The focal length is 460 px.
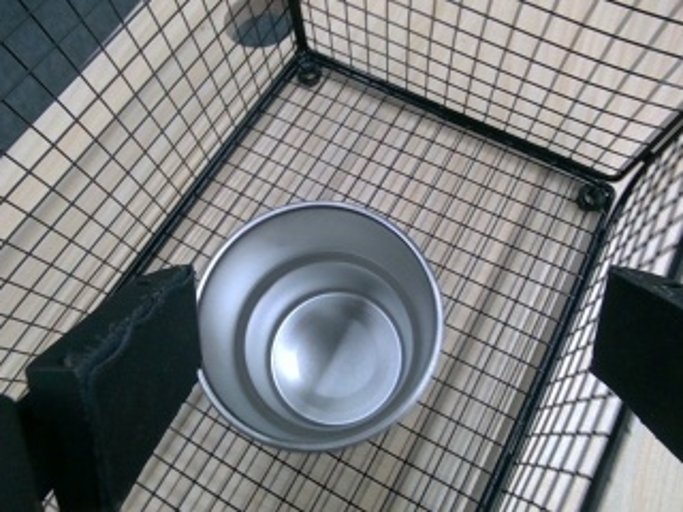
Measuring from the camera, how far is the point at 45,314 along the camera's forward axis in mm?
247

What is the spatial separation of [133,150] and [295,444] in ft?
0.726

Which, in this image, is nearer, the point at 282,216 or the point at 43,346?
the point at 282,216

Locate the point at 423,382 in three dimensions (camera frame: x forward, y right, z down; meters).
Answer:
(0.130, 0.023, 0.036)

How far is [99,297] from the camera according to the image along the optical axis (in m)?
0.247

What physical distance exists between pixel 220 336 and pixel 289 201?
0.373 feet

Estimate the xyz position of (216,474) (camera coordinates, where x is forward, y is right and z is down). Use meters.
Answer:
(0.214, -0.057, 0.101)

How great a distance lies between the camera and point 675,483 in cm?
20.0

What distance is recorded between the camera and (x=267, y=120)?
0.283 metres

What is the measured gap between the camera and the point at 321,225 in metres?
0.166

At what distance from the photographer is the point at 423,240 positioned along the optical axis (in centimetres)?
24.8

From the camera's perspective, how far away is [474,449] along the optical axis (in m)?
0.209

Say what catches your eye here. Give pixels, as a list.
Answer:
- metal cup (323,325)

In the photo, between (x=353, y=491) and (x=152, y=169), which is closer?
(x=353, y=491)

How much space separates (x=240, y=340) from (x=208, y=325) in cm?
2.1

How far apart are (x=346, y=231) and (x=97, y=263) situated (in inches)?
6.29

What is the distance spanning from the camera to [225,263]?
15.7 centimetres

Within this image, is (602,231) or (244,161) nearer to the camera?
(602,231)
